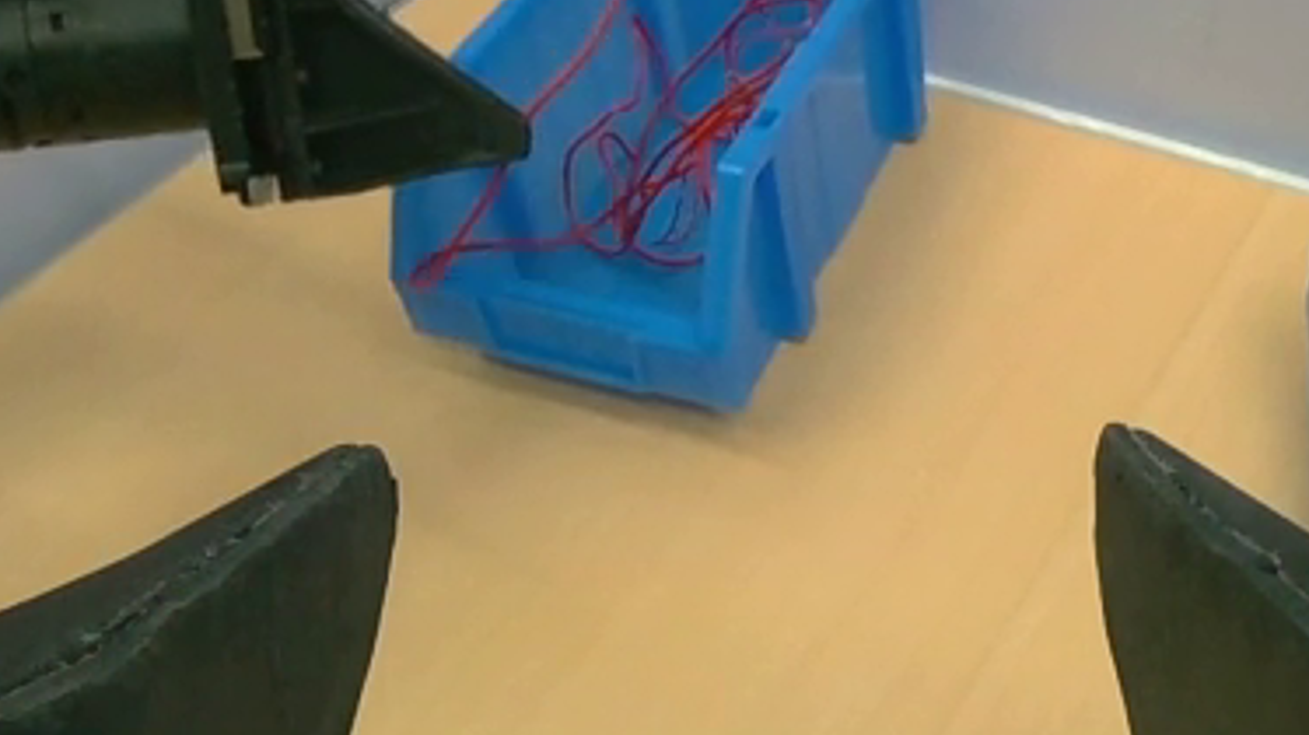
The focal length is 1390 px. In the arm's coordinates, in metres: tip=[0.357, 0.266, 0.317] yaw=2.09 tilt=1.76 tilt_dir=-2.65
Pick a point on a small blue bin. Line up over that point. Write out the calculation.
Small blue bin: at (691, 334)
Where the gripper would land: below the image
Gap right in the image: about -0.059 m
Gap up in the image: about 0.278 m
Image right, in the arm's axes = (cos(yaw), sin(yaw)) = (cos(2.09), sin(2.09)) = (-0.496, 0.868)
Image up, in the arm's axes = (-sin(yaw), cos(yaw)) = (-0.868, -0.496)
Move = gap right * image right + gap up * image up = -0.059 * (-0.496, 0.868) + 0.278 * (-0.868, -0.496) = (-0.212, -0.189) m
Goal = tip + move = (0.357, 0.266) + (-0.212, -0.189) = (0.145, 0.077) m
Length of the move = sqrt((-0.212)^2 + (-0.189)^2) = 0.284 m
Lined up before the move (within 0.02 m)? 0.284 >= 0.02, so no
